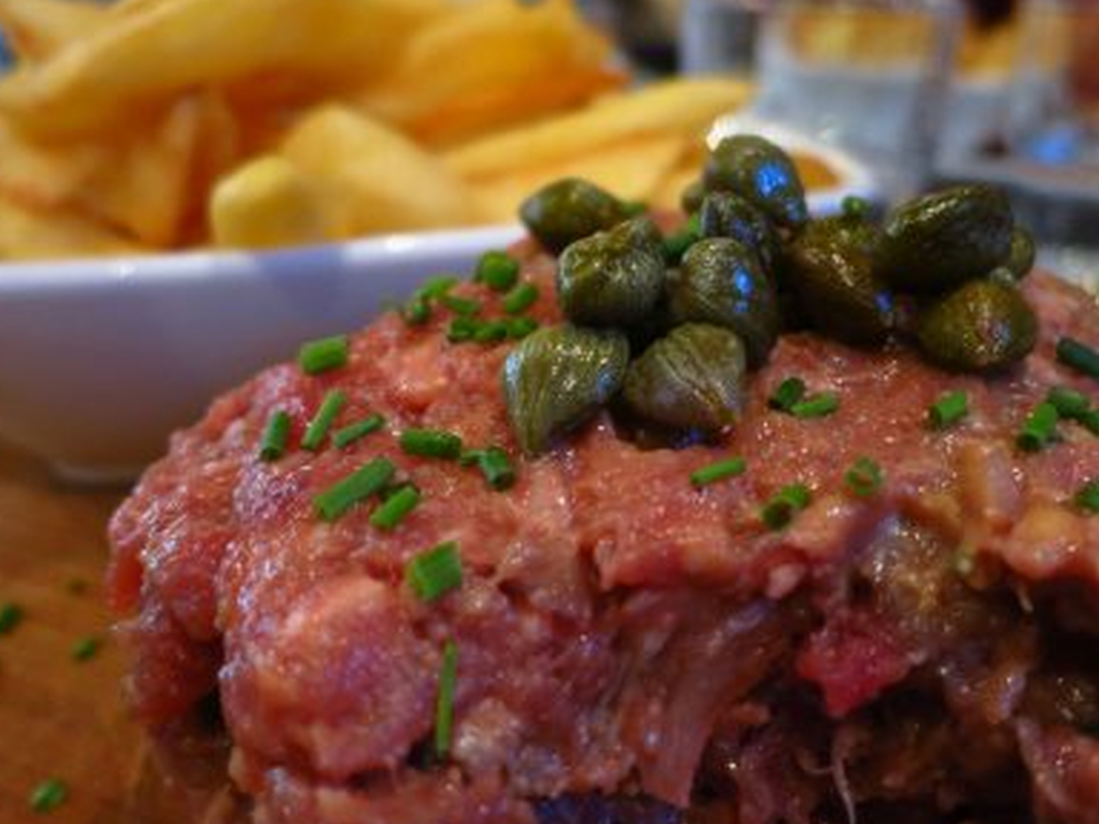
Checking: how far is the chopped chive located at x=445, y=699 from my camera right now?
[A] 11 centimetres
[B] 6 centimetres

[A]

Checking: how far is the caper located at x=839, y=281 from my camera right now?
[A] 13 centimetres
[B] 7 centimetres
[C] 4 centimetres
[D] 2 centimetres

[A]

How distant is the caper located at x=839, y=281 from the chopped chive located at x=445, y=699?
[A] 1 centimetre
[B] 2 centimetres
[C] 4 centimetres
[D] 3 centimetres

[C]

Give me a length estimate for the caper located at x=839, y=281. Roughly is fine.

1 centimetre

